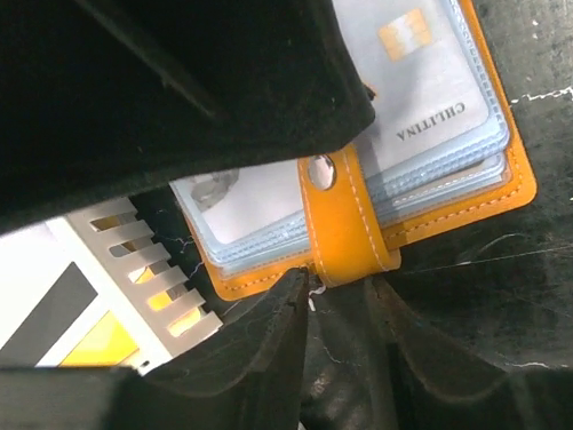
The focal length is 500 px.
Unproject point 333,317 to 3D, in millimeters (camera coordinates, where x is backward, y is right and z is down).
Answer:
(-157, 15, 33)

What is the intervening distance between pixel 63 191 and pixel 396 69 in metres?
0.082

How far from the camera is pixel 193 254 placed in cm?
17.3

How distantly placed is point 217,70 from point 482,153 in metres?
0.072

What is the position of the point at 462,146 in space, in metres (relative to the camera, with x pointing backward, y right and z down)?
(-0.118, 0.043, -0.017)

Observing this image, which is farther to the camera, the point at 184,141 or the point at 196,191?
the point at 196,191

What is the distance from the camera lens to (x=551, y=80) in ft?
0.390

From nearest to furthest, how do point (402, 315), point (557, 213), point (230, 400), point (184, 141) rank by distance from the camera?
point (230, 400)
point (184, 141)
point (402, 315)
point (557, 213)

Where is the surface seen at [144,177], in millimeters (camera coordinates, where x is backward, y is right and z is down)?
(-79, -21, -6)

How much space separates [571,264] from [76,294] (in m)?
0.153

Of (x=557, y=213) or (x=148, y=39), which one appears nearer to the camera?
(x=148, y=39)

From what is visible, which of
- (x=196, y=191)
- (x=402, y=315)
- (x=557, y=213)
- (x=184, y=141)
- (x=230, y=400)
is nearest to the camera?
(x=230, y=400)

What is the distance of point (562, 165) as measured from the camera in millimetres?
122

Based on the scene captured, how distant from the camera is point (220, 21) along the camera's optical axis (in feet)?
0.231

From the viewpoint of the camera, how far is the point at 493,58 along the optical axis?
12.3cm

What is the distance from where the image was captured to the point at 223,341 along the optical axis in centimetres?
9.2

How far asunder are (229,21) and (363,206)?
6.6cm

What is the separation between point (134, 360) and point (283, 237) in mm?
75

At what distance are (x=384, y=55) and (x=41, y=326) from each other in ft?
0.474

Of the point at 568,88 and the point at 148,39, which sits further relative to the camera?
the point at 568,88

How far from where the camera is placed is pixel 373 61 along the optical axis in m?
0.121

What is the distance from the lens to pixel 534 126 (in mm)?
123

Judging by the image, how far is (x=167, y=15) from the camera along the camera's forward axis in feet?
0.218
